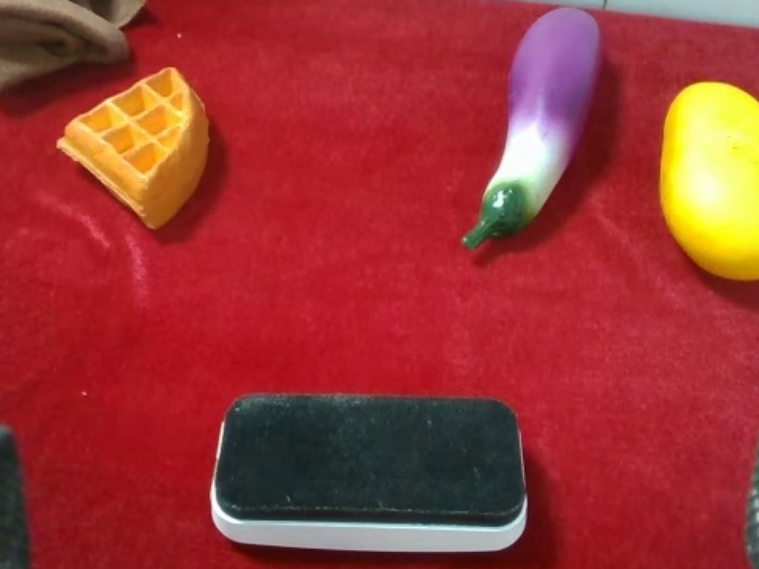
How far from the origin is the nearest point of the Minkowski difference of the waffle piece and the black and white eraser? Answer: 5.5 inches
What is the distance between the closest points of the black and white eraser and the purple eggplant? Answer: 4.3 inches
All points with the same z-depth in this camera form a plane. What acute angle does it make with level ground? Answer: 39°
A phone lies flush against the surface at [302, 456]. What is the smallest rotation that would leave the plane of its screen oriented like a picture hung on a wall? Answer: 88°
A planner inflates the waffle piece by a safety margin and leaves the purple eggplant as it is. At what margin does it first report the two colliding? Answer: 6.0 inches
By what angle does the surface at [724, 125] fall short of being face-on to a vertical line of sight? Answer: 5°
